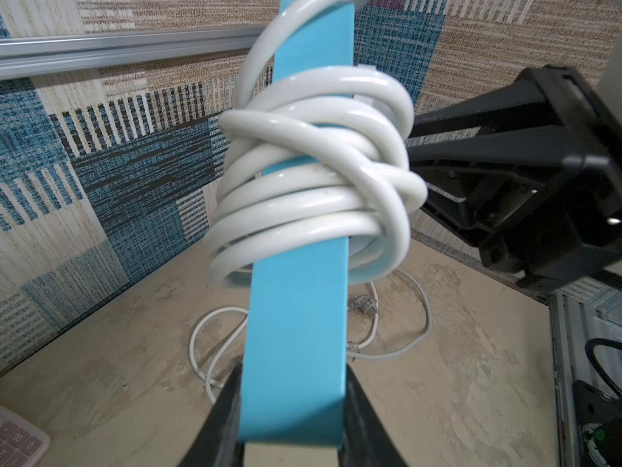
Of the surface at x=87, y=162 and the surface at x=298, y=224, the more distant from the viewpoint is the surface at x=87, y=162.
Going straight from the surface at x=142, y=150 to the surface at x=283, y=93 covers 45 cm.
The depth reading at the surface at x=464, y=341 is 52 cm.
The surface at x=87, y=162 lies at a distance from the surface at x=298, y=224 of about 44 cm.
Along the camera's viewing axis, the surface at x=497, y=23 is 47 cm out.
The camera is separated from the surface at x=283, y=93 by 8 cm.
